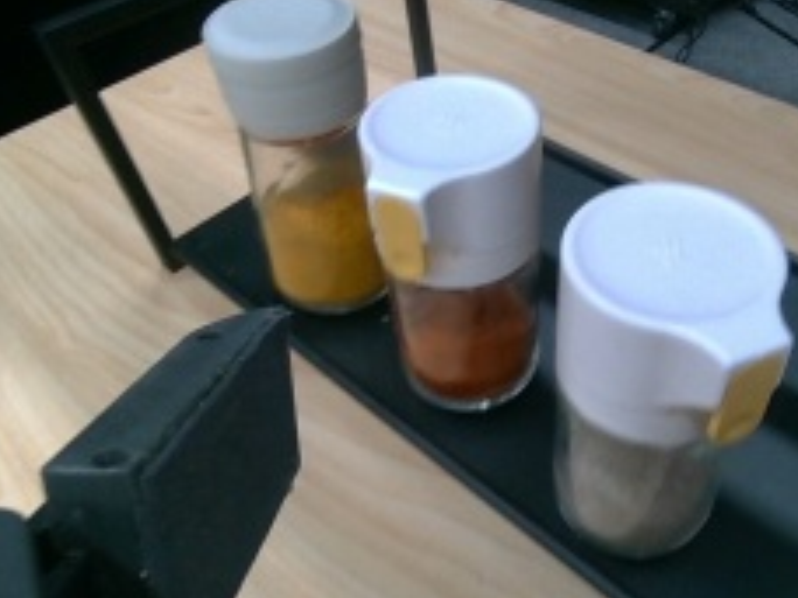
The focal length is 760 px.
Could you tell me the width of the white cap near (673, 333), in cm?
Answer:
About 5.7 centimeters
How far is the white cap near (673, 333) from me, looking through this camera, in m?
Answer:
About 0.183 meters
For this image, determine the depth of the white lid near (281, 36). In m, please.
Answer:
About 0.273 meters
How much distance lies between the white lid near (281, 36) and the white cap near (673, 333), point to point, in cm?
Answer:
About 18.3 centimeters
